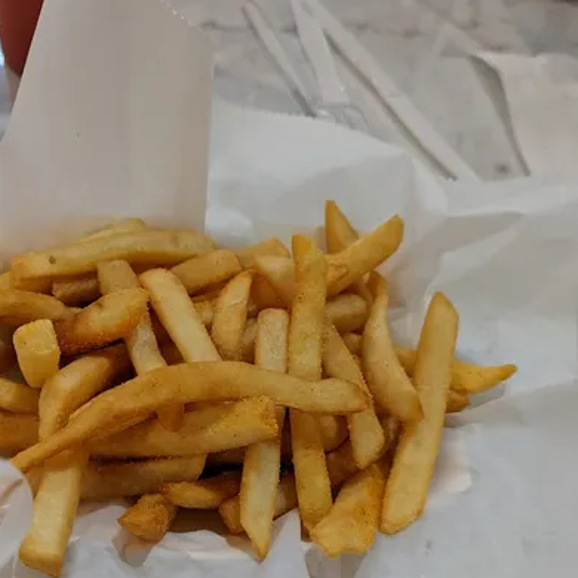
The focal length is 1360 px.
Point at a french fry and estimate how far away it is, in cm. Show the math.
Position in the image: (188, 392)
Endpoints: (14, 460), (360, 392)
Apparent span = sqrt((360 - 14)**2 + (460 - 392)**2) = 353 px
True span ~ 10.0 cm
Distance = focal length * true span / apparent span = 1360 * 10.0 / 353 = 38.5 cm
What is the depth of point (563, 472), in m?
0.424
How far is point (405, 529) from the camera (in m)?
0.399
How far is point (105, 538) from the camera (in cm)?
39.2
